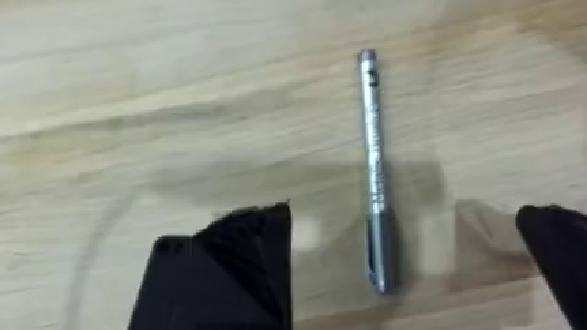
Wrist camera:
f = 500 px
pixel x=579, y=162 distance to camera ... 295 mm
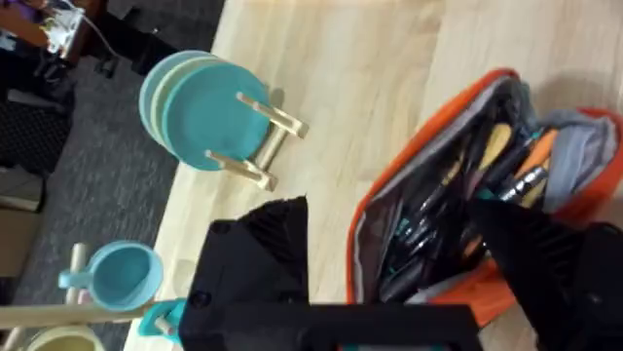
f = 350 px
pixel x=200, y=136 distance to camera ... 358 mm
